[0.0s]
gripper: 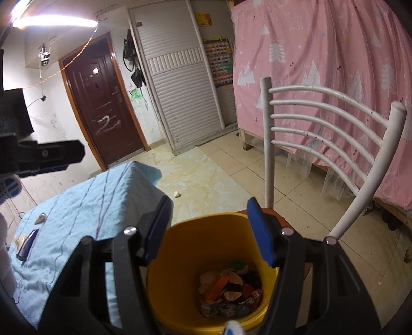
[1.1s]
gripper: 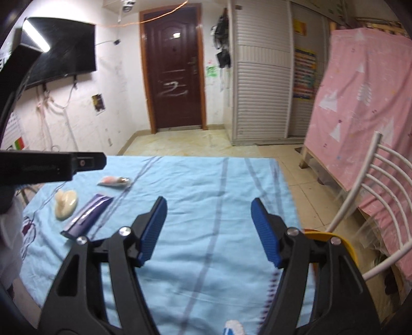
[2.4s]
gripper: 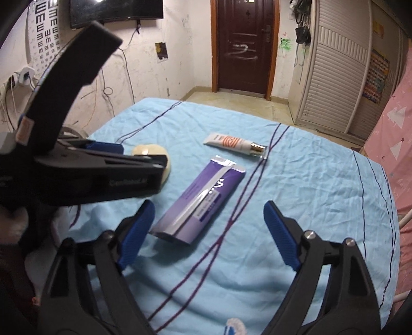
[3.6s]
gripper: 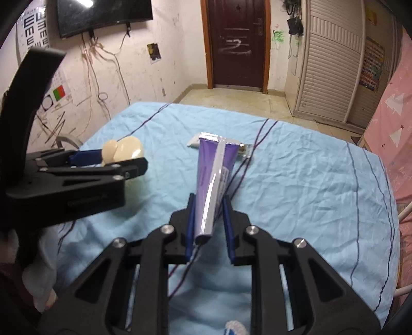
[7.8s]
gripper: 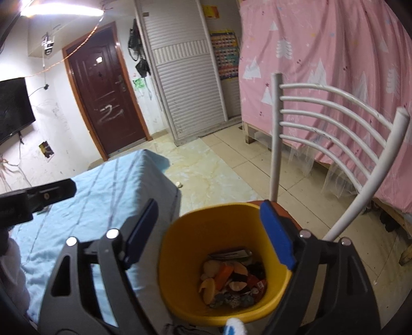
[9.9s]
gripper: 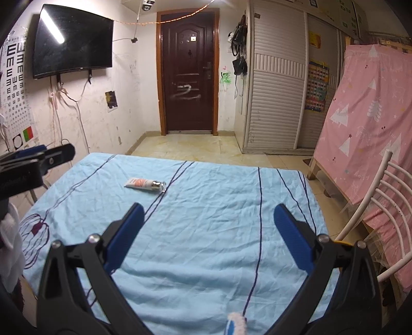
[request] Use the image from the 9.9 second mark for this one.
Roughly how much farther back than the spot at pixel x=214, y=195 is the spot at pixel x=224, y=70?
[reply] About 1.73 metres
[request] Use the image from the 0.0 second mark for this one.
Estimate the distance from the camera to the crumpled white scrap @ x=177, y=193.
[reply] About 1.38 metres
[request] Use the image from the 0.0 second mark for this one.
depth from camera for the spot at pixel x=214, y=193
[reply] About 1.29 metres
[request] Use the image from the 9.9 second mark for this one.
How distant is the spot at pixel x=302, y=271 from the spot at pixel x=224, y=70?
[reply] About 2.37 metres
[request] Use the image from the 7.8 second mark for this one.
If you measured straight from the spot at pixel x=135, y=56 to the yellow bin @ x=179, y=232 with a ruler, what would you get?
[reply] About 1.94 metres
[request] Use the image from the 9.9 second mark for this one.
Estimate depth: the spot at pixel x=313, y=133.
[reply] About 1.88 metres
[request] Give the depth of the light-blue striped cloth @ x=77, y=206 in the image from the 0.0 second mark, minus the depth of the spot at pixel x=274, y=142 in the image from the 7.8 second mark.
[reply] -0.22 metres
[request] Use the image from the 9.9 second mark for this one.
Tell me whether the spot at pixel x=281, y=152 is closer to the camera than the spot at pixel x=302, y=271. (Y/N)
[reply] N
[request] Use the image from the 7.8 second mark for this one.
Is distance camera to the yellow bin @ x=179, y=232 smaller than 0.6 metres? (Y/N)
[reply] Y
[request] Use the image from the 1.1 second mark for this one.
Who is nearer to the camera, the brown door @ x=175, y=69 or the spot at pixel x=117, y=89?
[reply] The spot at pixel x=117, y=89
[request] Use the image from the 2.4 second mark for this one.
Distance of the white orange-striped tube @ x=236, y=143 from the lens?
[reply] About 0.20 metres
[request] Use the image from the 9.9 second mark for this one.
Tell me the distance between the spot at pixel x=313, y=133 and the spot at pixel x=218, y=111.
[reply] About 1.47 metres
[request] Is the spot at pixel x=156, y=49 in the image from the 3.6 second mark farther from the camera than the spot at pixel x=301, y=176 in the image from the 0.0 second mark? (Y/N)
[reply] Y
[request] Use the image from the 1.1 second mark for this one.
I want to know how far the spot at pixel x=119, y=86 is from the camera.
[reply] About 1.79 metres
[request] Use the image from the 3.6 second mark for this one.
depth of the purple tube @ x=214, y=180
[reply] About 0.12 metres
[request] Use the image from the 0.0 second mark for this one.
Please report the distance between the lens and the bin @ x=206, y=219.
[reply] About 0.30 metres
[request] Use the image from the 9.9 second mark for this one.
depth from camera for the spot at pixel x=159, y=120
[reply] About 2.40 metres
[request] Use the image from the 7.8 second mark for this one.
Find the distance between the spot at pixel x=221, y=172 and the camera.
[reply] About 1.42 metres
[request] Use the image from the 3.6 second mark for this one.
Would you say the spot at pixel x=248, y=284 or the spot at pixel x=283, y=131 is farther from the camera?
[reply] The spot at pixel x=283, y=131
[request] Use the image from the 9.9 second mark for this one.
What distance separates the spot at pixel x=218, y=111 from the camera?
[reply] About 2.35 metres
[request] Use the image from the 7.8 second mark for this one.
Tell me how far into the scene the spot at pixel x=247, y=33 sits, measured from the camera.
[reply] About 1.06 metres
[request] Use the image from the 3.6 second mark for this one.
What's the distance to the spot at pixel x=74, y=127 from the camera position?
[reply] About 0.69 metres
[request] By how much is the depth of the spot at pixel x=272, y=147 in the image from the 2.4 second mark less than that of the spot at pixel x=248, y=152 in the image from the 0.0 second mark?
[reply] 1.44 metres
